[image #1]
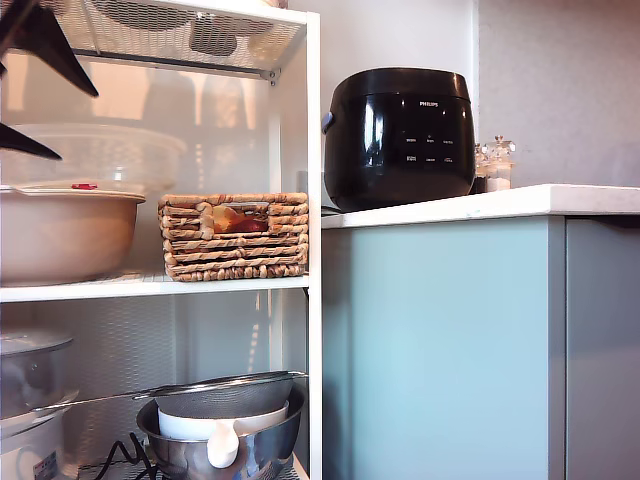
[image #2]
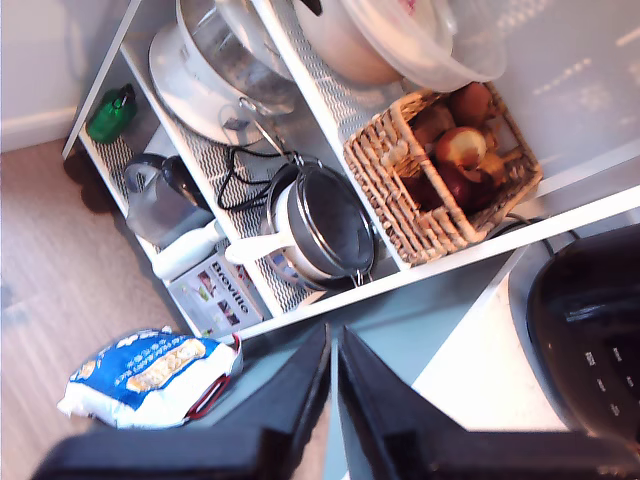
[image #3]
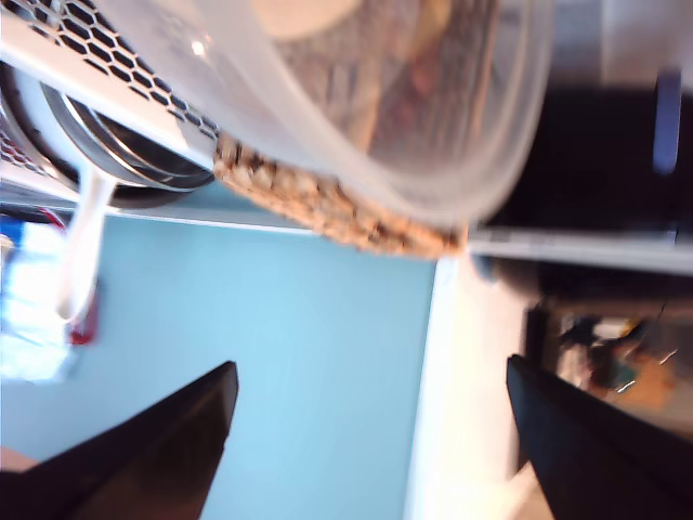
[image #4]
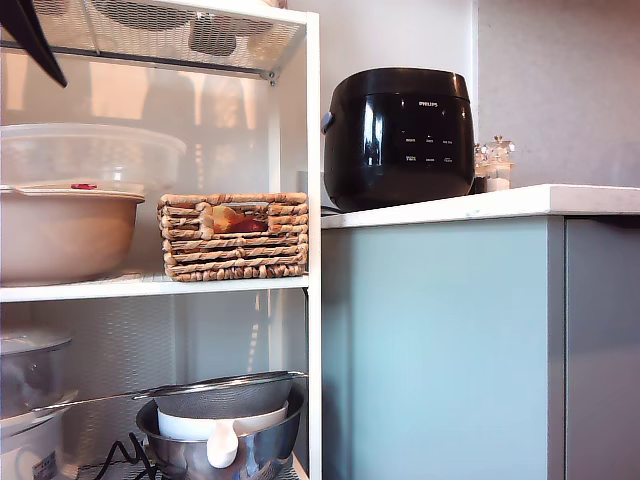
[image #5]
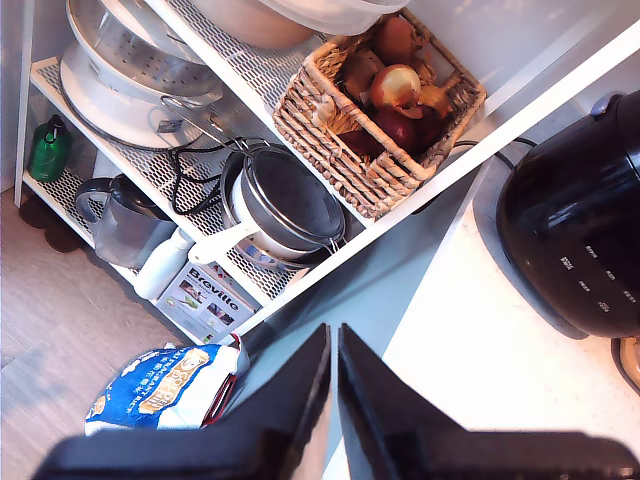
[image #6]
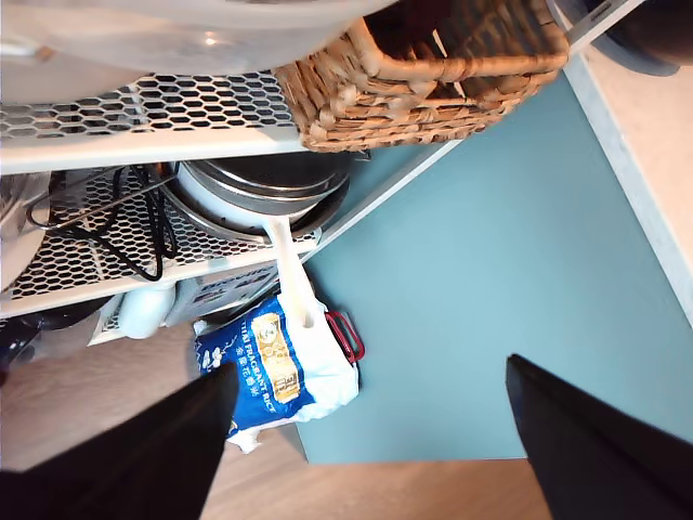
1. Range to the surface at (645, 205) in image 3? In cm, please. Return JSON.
{"answer_cm": 42.1}
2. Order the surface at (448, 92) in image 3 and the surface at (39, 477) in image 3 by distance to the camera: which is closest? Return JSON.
{"answer": "surface at (39, 477) in image 3"}
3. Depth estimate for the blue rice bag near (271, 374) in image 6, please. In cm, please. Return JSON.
{"answer_cm": 90.9}
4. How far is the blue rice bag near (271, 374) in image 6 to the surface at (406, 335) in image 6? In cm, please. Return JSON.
{"answer_cm": 30.8}
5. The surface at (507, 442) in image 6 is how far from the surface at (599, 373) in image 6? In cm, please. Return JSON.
{"answer_cm": 18.4}
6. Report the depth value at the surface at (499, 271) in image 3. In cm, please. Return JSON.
{"answer_cm": 52.7}
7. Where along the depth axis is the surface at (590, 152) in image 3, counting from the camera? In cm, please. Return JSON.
{"answer_cm": 45.6}
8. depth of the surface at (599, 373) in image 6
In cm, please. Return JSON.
{"answer_cm": 48.9}
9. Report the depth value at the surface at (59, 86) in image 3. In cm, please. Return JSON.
{"answer_cm": 22.3}
